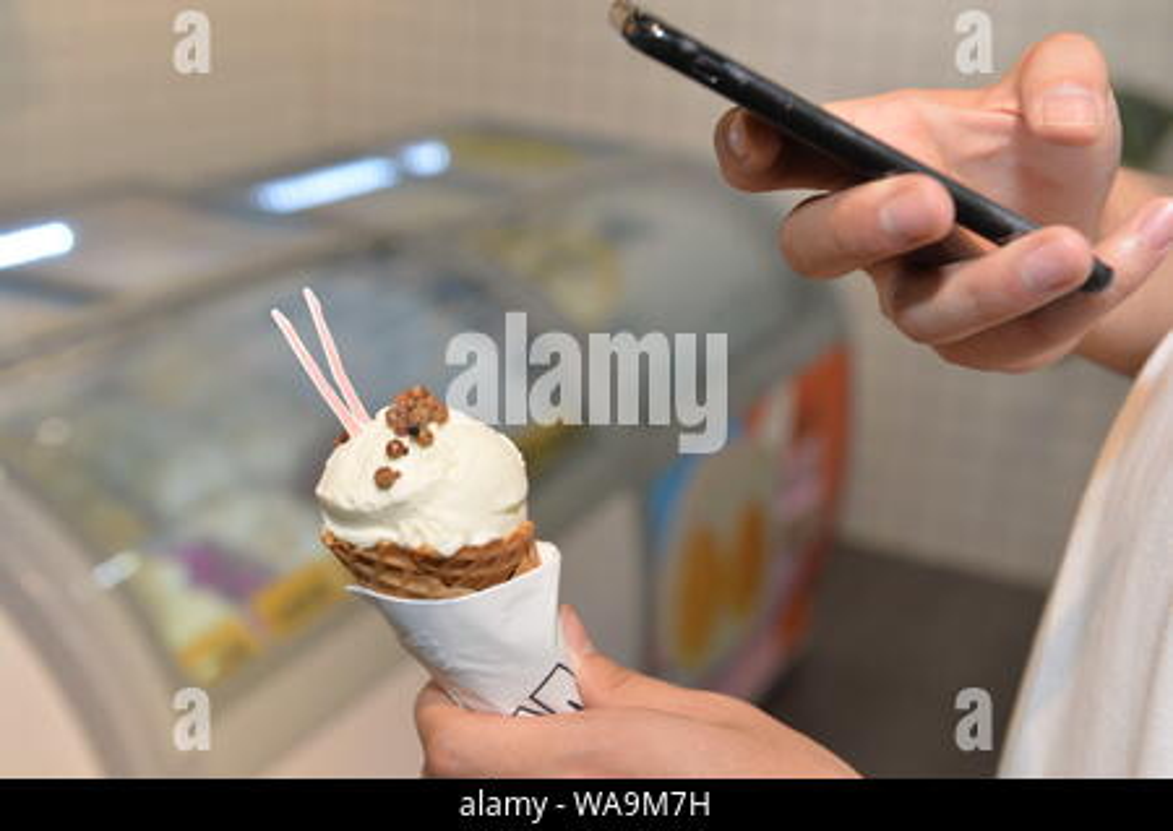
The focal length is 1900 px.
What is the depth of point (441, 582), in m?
0.578
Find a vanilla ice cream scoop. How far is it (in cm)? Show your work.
Position in the image: (423, 485)
Edges: (316, 491), (527, 483)
Size in the image = sqrt((527 - 316)^2 + (491 - 483)^2) = 211 px
Physical size ≈ 6.4 cm
Distance from the camera = focal length * physical size / size in the image = 1900 * 6.4 / 211 = 57.6 cm
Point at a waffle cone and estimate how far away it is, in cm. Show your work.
Position in the image: (436, 566)
Edges: (342, 563), (538, 561)
Size in the image = sqrt((538 - 342)^2 + (563 - 561)^2) = 196 px
Physical size ≈ 6.0 cm
Distance from the camera = focal length * physical size / size in the image = 1900 * 6.0 / 196 = 58.2 cm
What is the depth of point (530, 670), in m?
0.594
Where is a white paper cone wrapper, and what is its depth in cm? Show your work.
Position in the image: (493, 642)
Edges: (350, 590), (569, 665)
Size in the image = sqrt((569 - 350)^2 + (665 - 590)^2) = 231 px
Physical size ≈ 7.2 cm
Distance from the camera = focal length * physical size / size in the image = 1900 * 7.2 / 231 = 59.2 cm
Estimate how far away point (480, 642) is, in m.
0.582
